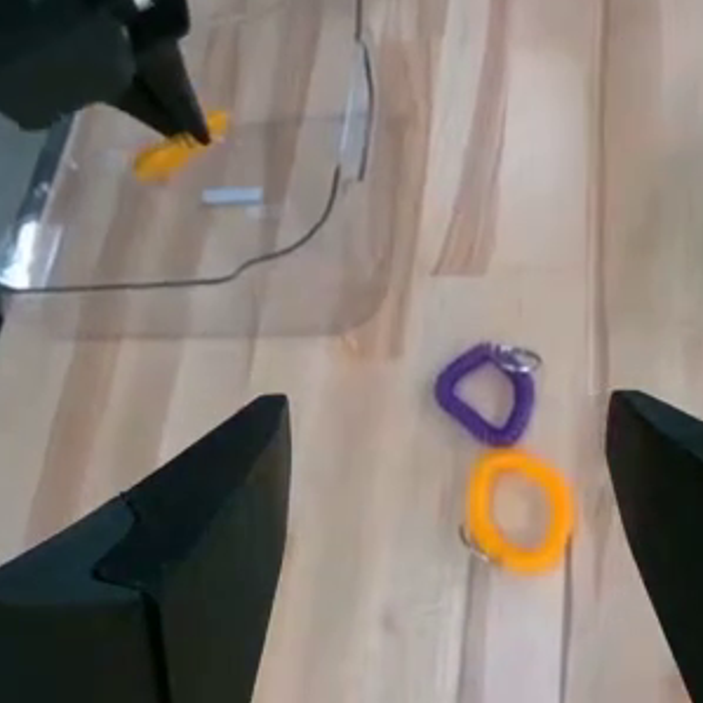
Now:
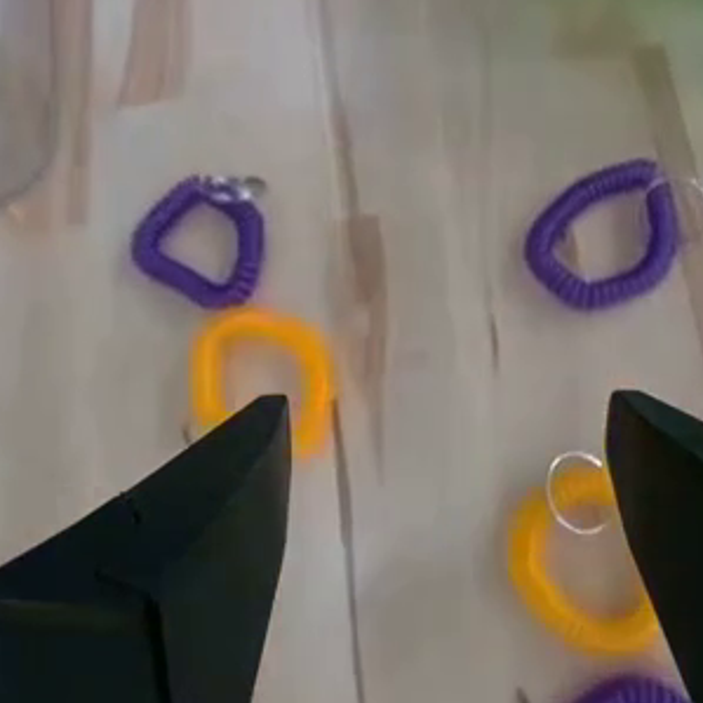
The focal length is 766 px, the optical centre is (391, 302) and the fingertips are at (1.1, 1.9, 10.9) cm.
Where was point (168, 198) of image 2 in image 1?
[465, 355]
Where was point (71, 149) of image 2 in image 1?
[396, 293]
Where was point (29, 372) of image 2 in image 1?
[347, 463]
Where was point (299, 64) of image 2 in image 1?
[576, 268]
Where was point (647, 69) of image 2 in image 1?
out of view
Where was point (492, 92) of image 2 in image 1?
out of view
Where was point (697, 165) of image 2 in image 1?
out of view
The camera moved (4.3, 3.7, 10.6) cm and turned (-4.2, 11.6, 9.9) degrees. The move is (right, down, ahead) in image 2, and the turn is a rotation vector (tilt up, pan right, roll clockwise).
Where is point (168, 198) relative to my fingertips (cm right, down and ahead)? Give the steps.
Same point in image 1: (465, 355)
Lens distortion: small
Without the rotation = (465, 355) rotated by (4.2, -11.6, -9.9) degrees = (313, 299)
Parallax in x = 313 - 168 = 145 px
Pixels from centre = 313 - 391 = -78 px
Depth = (focal length × move right - pixels from centre × move ahead) / parallax = (766 × 4.3 - (-78) × 10.6) / 145 = (3293.8 - (-826.8)) / 145 = 4120.6 / 145 = 28.4 cm
Right of the camera = (x - centre x) × depth / focal length = (168 - 391) × 28.4 / 766 = -8.3 cm
Down from the camera = (y - centre y) × depth / focal length = (198 - 302) × 28.4 / 766 = -3.9 cm
From the fingertips = (right, down, depth) - fingertips = (-8.3, -3.9, 28.4) - (1.1, 1.9, 10.9) = (-9.4, -5.8, 17.5) cm
If I closed now, would that point be between the fingertips? no
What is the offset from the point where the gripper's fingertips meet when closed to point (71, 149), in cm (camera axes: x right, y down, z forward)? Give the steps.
Same point in image 1: (396, 293)
Lens distortion: small
Without the rotation = (396, 293) rotated by (4.2, -11.6, -9.9) degrees = (233, 249)
Parallax in x = 233 - 71 = 162 px
Pixels from centre = 233 - 391 = -158 px
Depth = (focal length × move right - pixels from centre × move ahead) / parallax = (766 × 4.3 - (-158) × 10.6) / 162 = (3293.8 - (-1674.8)) / 162 = 4968.6 / 162 = 30.7 cm
Right of the camera = (x - centre x) × depth / focal length = (71 - 391) × 30.7 / 766 = -12.8 cm
Down from the camera = (y - centre y) × depth / focal length = (149 - 302) × 30.7 / 766 = -6.1 cm
From the fingertips = (right, down, depth) - fingertips = (-12.8, -6.1, 30.7) - (1.1, 1.9, 10.9) = (-13.9, -8.0, 19.8) cm
If I closed now, would that point be between the fingertips? no
